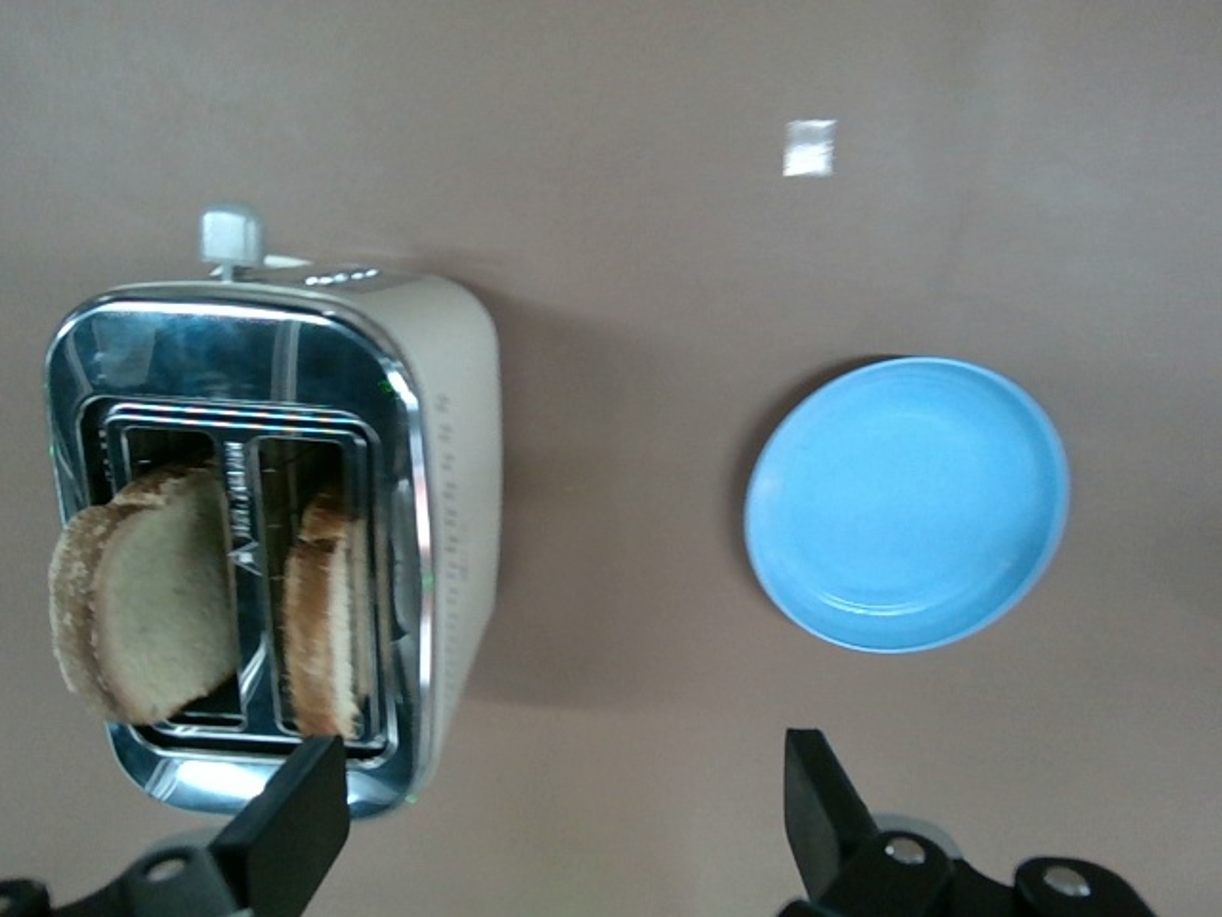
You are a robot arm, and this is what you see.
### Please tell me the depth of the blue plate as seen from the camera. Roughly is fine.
roughly 475 mm

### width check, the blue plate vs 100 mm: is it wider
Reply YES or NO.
YES

